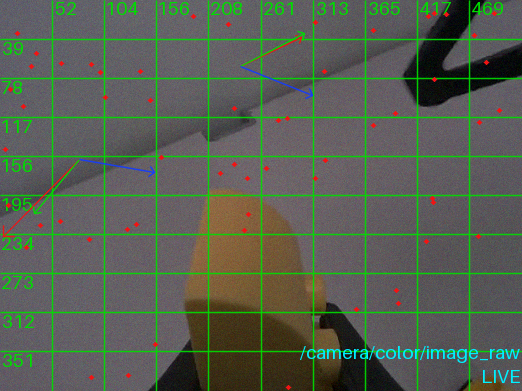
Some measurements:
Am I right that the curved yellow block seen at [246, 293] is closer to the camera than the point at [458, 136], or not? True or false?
true
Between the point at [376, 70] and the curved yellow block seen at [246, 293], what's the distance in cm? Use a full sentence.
Measured point to point, the point at [376, 70] and the curved yellow block seen at [246, 293] are 50.0 cm apart.
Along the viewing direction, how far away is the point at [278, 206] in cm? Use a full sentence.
The distance from the camera to the point at [278, 206] is 35.6 cm.
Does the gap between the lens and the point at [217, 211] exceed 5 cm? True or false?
true
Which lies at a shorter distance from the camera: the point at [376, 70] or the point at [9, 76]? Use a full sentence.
Of the point at [376, 70] and the point at [9, 76], the shallower in depth is the point at [9, 76].
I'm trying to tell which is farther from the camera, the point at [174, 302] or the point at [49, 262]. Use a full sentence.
Of the point at [174, 302] and the point at [49, 262], the one with the larger depth is the point at [49, 262].
